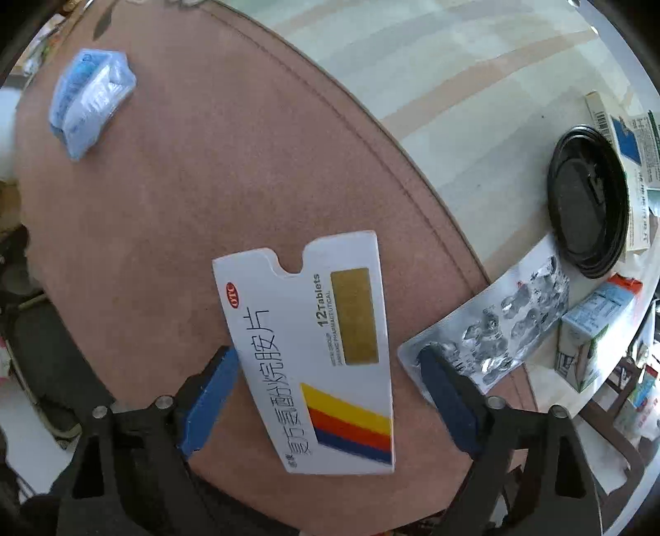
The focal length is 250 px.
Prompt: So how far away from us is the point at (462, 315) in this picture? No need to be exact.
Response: 14 cm

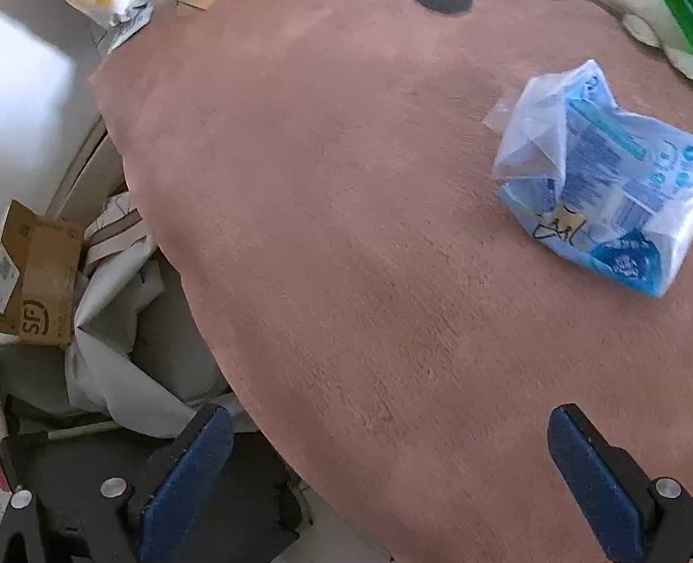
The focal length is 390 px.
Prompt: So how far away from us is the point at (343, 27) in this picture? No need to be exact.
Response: 20 cm

